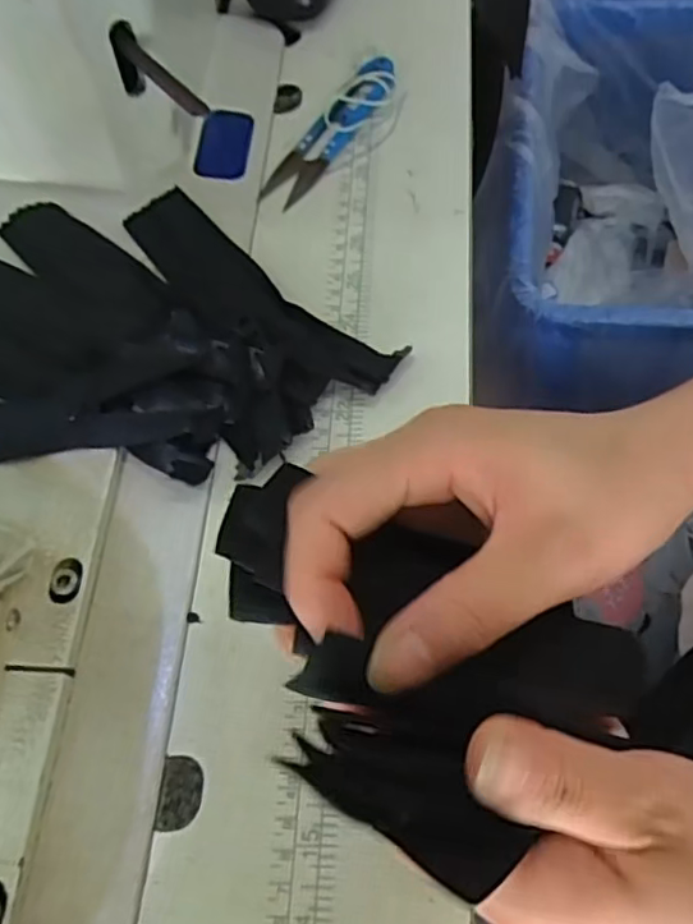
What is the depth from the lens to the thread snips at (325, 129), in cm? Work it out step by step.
Edge pixels: (383, 56), (264, 198)
Physical size across the line of sight ≈ 10.4 cm
Size in the image = sqrt((383 - 264)^2 + (198 - 56)^2) = 185 px
Focal length ≈ 730 px
Depth = focal length * physical size / size in the image = 730 * 10.4 / 185 = 41.0 cm
